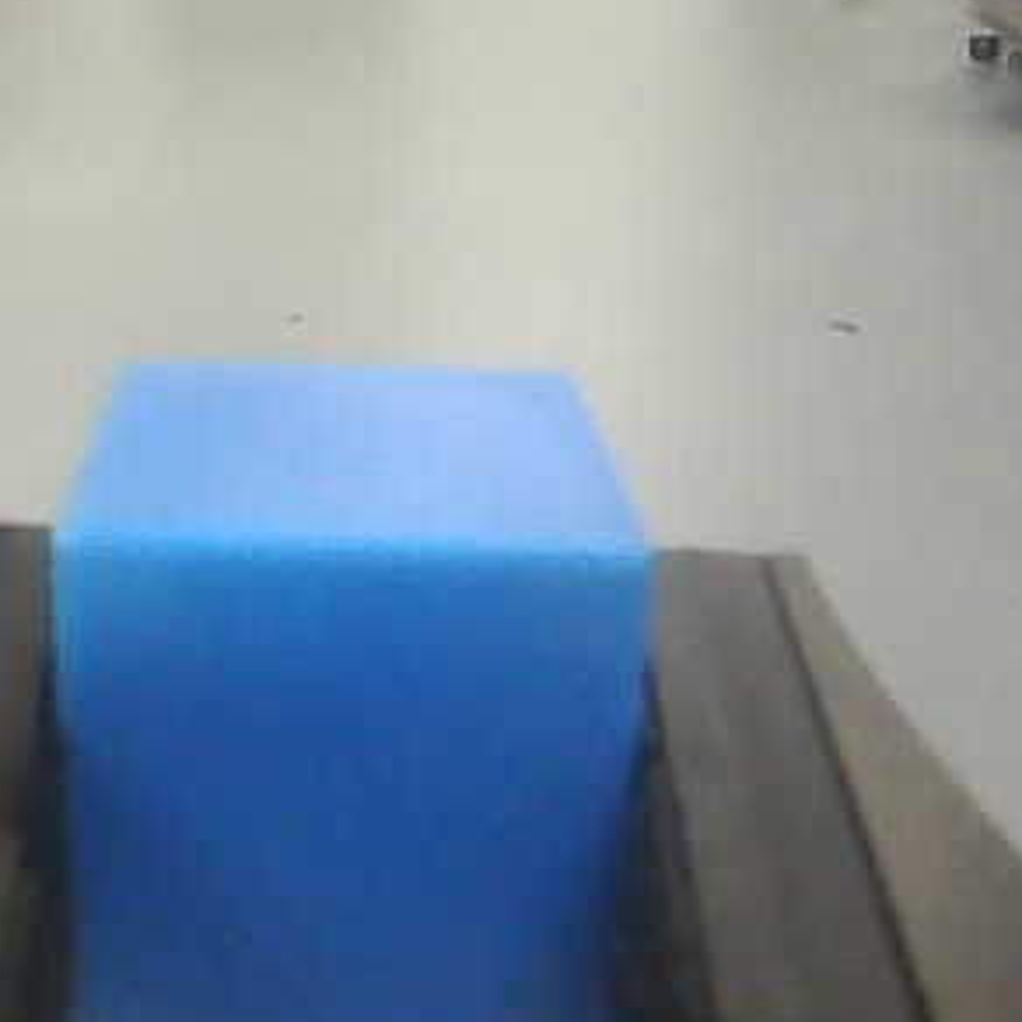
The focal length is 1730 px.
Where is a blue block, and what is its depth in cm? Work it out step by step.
Location: (355, 589)
Edges: (61, 705), (642, 717)
Span in pixels = √((642 - 61)² + (717 - 705)²) = 581 px
Actual span ≈ 3.3 cm
Depth = focal length · actual span / span in pixels = 1730 · 3.3 / 581 = 9.8 cm
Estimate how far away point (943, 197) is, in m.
2.54
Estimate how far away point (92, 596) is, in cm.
9.7
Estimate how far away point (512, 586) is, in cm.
9.5
